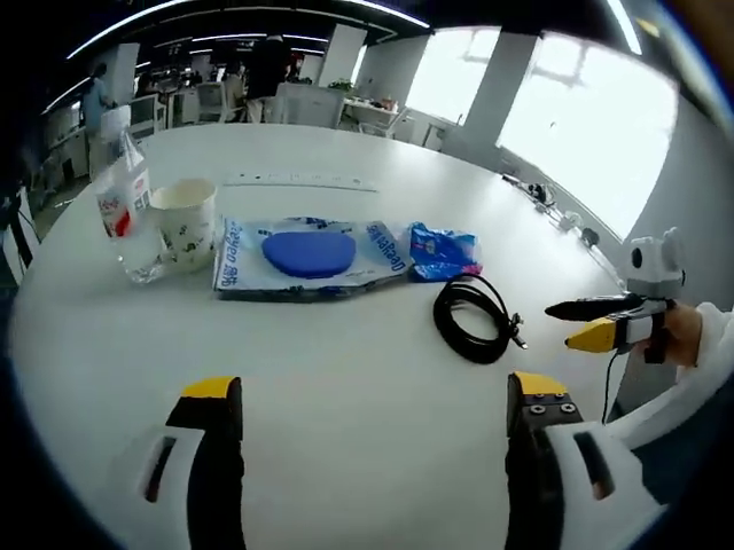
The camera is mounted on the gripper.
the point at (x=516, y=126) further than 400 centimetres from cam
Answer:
no
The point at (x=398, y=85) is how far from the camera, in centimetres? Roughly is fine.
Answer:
360 centimetres
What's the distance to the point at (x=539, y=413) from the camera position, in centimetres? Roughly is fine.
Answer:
6 centimetres
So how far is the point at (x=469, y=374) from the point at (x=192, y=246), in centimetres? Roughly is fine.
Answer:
30 centimetres
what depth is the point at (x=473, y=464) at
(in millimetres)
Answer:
142 millimetres
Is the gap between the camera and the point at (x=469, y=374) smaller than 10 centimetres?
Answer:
no
